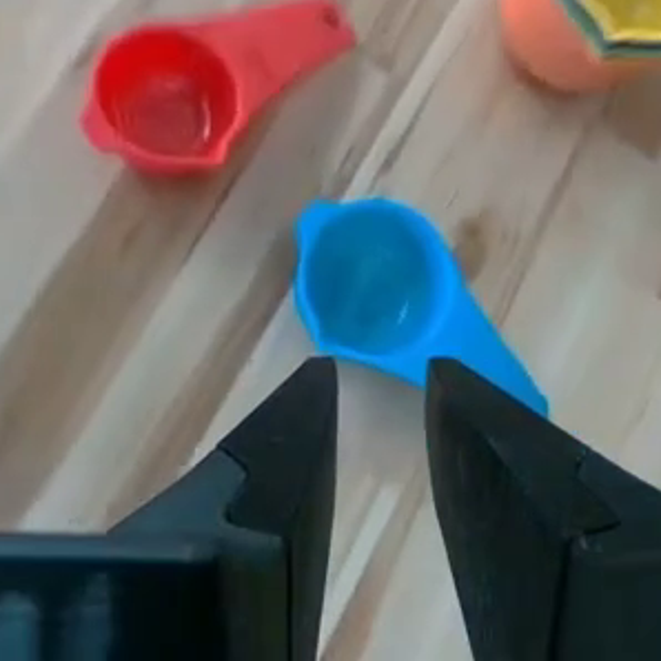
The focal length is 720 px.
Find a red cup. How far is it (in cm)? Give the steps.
Position in the image: (194, 74)
Opposite edges: (209, 18), (230, 150)
Size in pixels = √((230 - 209)² + (150 - 18)²) = 134 px
Real size ≈ 5.8 cm
Distance from the camera = focal length × real size / size in pixels = 720 × 5.8 / 134 = 31.2 cm
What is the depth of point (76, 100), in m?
0.309
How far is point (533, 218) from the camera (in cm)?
35.6
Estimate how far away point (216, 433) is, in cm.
30.2
